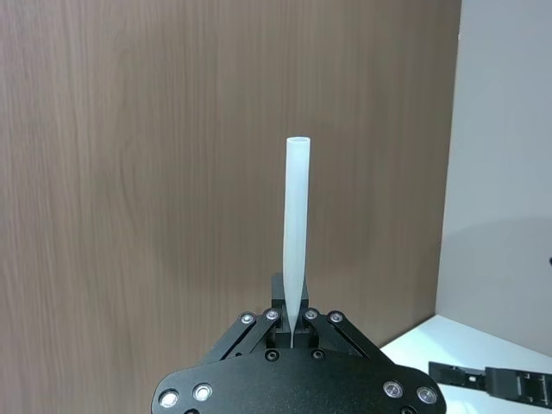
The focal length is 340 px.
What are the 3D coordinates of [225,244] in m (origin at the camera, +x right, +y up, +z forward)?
(-0.060, -0.043, 0.410)

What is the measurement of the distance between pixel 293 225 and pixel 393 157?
0.511 meters

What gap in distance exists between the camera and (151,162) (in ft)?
1.115

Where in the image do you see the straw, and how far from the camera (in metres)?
(296, 224), 0.159 metres

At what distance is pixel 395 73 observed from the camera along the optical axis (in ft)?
1.918

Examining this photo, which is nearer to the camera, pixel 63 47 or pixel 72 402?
pixel 63 47

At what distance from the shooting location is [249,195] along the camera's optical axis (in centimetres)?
42.3

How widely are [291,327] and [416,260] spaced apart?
640 mm

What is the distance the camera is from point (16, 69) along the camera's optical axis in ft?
0.860

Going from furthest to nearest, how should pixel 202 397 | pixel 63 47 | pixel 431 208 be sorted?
1. pixel 431 208
2. pixel 63 47
3. pixel 202 397

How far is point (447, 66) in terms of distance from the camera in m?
0.694

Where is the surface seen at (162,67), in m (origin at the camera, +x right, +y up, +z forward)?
(-0.112, 0.140, 0.335)

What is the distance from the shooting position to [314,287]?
52.5 cm

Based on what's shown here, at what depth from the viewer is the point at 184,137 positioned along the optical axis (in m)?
0.359

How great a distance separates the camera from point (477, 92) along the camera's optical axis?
68.4 cm

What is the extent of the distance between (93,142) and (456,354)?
2.385 feet

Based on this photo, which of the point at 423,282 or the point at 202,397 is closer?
the point at 202,397

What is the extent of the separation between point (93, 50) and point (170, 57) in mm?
71
